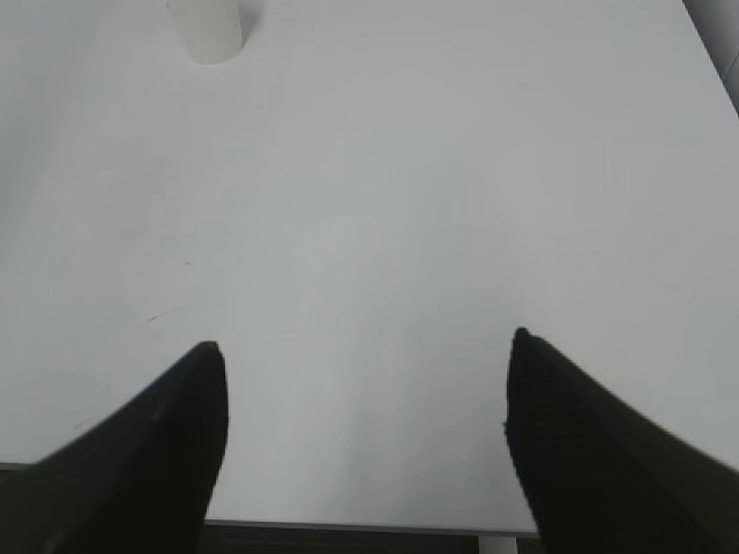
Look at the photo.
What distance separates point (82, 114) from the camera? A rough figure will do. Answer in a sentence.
Along the camera's viewing axis, point (82, 114) is 492 mm out.
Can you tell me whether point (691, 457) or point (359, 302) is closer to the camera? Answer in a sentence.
Depth-wise, of point (691, 457) and point (359, 302), the nearer is point (691, 457).
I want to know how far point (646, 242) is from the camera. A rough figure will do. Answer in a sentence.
The camera sees point (646, 242) at a depth of 402 mm.
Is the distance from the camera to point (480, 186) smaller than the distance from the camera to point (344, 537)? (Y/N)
N.
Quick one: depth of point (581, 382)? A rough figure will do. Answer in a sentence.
From where the picture was taken, point (581, 382) is about 95 mm away.
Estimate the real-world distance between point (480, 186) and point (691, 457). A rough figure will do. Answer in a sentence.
A straight line from point (480, 186) to point (691, 457) would be 372 mm long.
